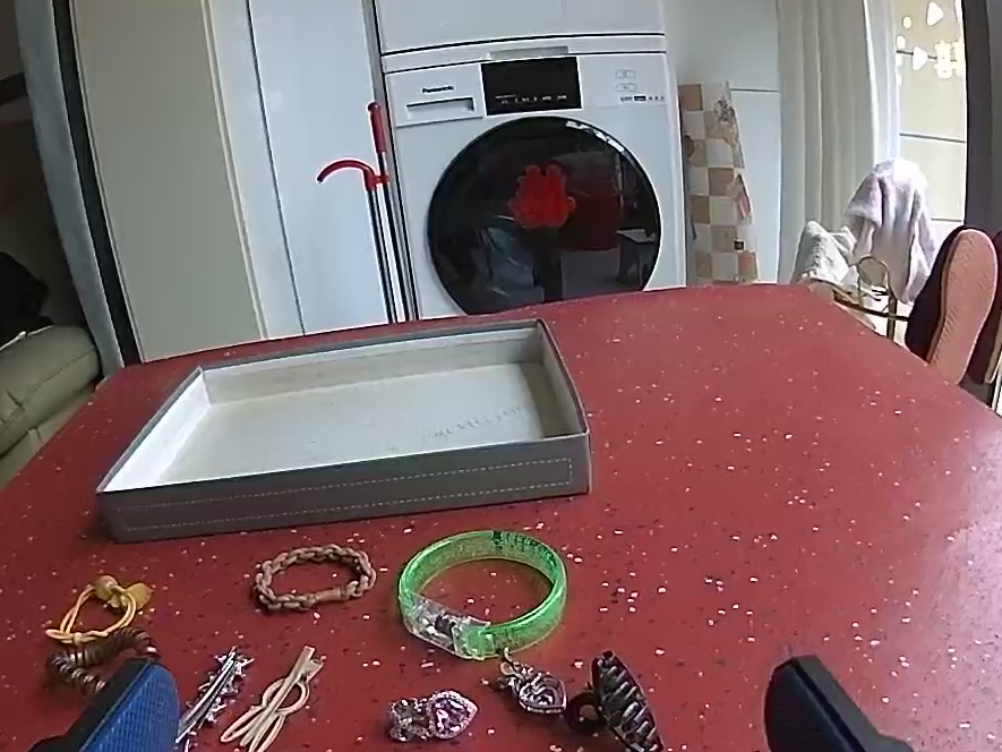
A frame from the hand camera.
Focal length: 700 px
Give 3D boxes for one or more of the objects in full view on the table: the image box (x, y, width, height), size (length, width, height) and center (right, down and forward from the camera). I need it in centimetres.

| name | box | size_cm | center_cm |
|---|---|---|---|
| green bracelet | [397, 531, 169, 129] | [7.4, 7.1, 1.5] | [-0.8, 9.5, 29.6] |

